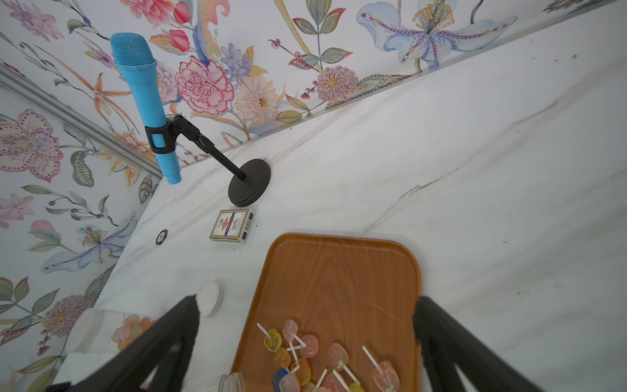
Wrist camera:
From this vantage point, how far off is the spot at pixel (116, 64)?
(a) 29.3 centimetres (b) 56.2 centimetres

(a)

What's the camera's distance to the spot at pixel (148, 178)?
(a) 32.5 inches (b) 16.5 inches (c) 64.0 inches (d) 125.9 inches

(a)

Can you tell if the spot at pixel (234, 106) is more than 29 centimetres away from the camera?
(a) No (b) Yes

(b)

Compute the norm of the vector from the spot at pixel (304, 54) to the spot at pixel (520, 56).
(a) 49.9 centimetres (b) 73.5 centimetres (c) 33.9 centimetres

(c)

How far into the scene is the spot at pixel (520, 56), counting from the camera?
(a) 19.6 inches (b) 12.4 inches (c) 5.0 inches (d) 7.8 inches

(b)

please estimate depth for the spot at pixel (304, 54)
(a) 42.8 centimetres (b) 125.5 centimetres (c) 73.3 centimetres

(a)

